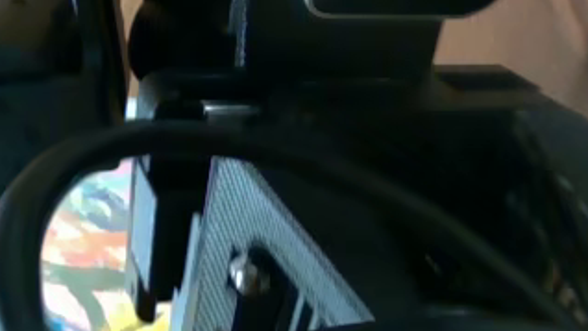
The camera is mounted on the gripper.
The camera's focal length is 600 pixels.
lens-to-surface at (429, 270) distance:
110 millimeters
range the surface at (383, 191) to the surface at (577, 32):
199 millimeters
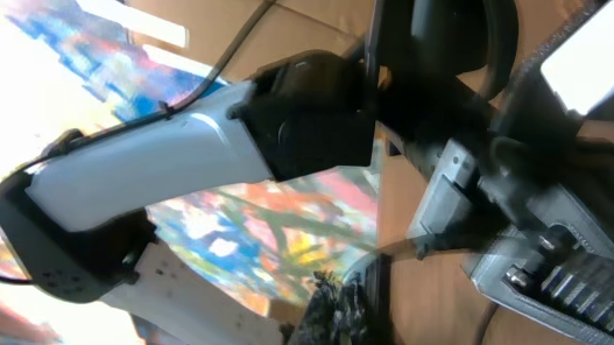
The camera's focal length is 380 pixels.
lens-to-surface at (244, 266) distance:
1512 millimeters
range the surface at (160, 90) to the surface at (549, 169):
914 millimeters
